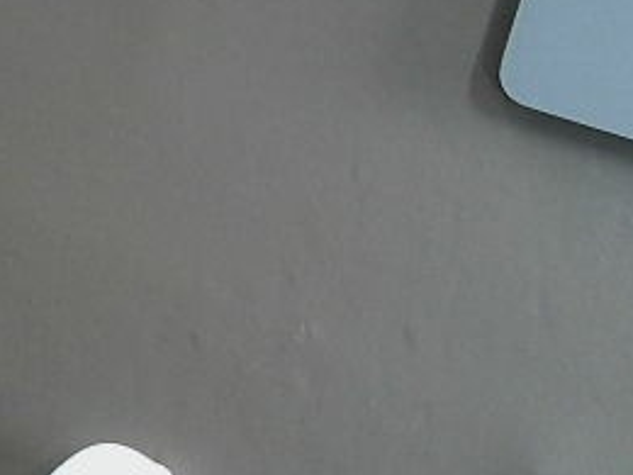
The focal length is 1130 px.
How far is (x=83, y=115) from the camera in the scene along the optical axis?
0.345m

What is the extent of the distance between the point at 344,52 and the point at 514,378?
4.57 inches

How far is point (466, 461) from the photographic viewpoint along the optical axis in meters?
0.368

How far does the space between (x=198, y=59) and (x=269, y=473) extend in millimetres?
132

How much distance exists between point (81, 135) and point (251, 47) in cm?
6.0

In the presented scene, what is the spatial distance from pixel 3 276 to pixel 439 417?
0.472 ft

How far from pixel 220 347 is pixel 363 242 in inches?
2.19

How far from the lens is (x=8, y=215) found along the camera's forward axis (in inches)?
13.62

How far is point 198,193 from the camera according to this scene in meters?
0.351

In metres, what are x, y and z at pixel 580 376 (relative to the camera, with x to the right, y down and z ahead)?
(0.083, 0.043, 0.369)

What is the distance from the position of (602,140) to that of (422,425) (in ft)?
0.348

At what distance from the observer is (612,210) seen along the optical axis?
36.5 centimetres

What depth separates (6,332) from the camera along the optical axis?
13.76 inches

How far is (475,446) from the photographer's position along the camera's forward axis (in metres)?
0.368

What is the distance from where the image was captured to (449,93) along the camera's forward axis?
35.6 cm

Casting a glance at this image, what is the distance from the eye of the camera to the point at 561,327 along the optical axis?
36.7 cm

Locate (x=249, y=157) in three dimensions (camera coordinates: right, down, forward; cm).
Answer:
(-2.1, -2.5, 35.2)

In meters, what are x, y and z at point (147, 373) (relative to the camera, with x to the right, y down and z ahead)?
(-0.053, 0.043, 0.355)
